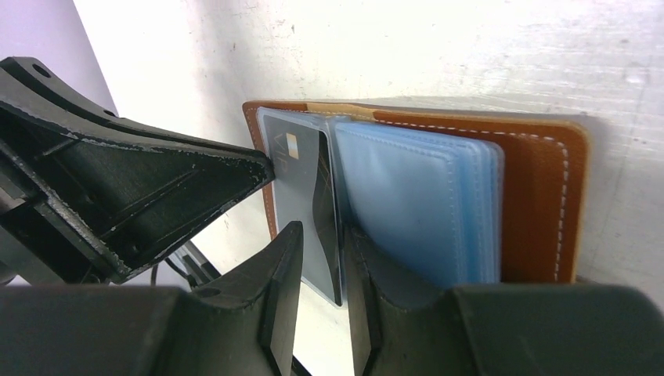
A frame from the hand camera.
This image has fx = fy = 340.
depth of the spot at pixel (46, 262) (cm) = 13
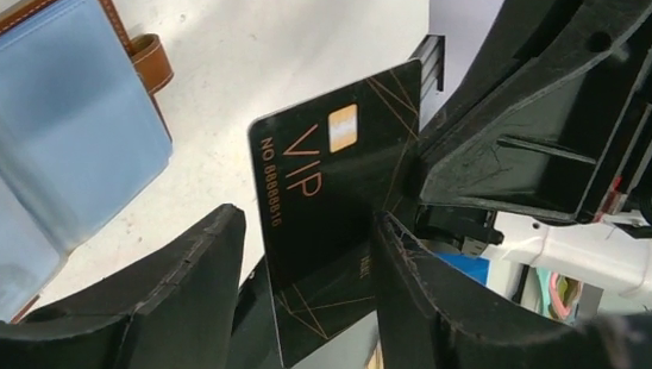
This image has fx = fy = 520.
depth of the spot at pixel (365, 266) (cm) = 16
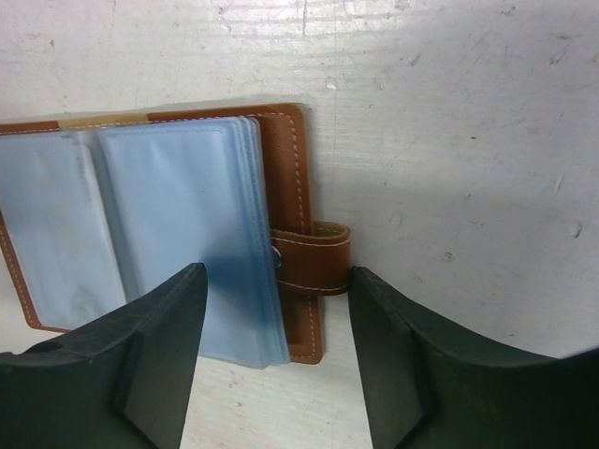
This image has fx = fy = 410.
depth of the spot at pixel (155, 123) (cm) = 14
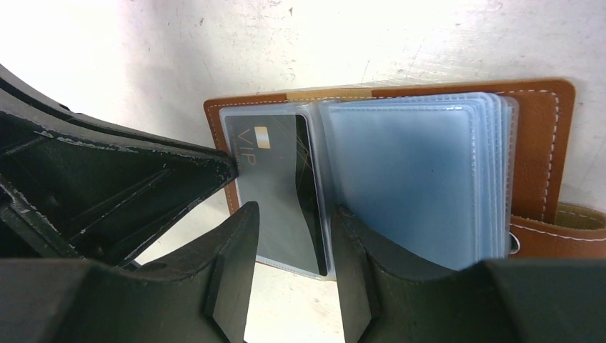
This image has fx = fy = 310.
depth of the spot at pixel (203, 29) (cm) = 16
